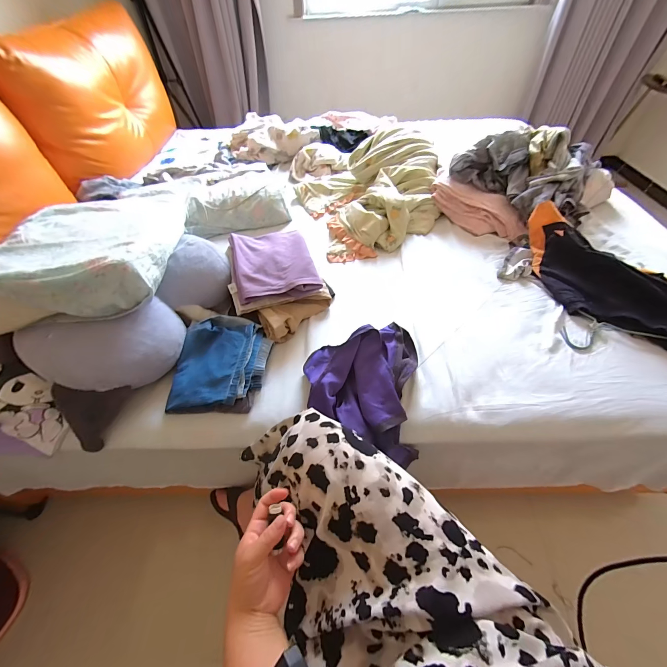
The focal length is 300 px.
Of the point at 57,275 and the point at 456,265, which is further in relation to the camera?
the point at 456,265

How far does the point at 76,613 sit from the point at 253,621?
1.61 meters

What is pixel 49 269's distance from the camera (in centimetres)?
48.5

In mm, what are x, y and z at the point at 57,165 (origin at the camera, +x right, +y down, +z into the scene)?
(-1025, -623, 1116)

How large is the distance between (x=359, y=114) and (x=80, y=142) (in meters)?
1.24

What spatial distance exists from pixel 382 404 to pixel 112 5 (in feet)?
6.74

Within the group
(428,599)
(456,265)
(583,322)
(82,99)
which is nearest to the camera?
(428,599)

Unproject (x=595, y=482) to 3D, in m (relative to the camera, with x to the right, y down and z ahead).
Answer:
(0.690, 0.392, 0.790)

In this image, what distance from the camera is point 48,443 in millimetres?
586

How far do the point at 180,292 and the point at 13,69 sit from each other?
0.96 m

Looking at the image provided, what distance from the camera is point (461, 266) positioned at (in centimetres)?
86.7

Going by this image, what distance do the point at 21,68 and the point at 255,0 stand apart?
5.331ft

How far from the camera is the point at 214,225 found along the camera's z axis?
40.56 inches

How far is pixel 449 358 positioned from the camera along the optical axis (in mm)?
670

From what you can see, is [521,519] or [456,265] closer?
[456,265]

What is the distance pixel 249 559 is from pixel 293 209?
3.539ft

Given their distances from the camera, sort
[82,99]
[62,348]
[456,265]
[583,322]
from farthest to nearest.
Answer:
[82,99] > [456,265] > [583,322] > [62,348]

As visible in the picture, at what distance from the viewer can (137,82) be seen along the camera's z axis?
1.41 metres

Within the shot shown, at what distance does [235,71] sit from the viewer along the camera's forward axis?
6.762 ft

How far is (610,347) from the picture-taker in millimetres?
682

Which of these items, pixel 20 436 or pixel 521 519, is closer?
pixel 20 436

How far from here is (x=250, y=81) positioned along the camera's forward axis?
211.5 cm

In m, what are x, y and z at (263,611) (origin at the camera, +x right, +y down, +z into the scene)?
(-0.080, 0.317, 0.343)
